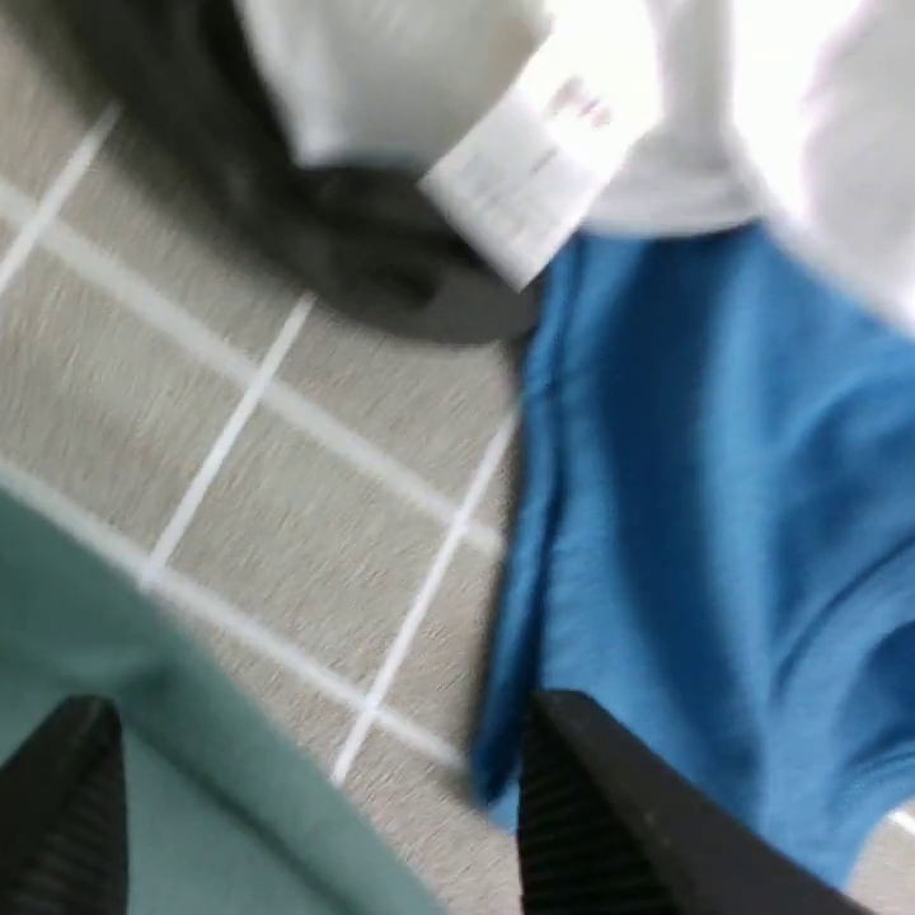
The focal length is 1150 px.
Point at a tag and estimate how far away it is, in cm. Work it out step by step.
Position in the image: (515, 182)
Endpoints: (467, 240), (601, 90)
Apparent size = sqrt((601 - 467)^2 + (240 - 90)^2) = 201 px
Physical size ≈ 3.5 cm
Depth = focal length * physical size / apparent size = 1150 * 3.5 / 201 = 20.0 cm
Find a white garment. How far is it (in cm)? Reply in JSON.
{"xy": [871, 122], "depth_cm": 20.2}
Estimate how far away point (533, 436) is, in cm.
25.8
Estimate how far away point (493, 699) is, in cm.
24.2
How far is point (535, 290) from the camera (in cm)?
25.0
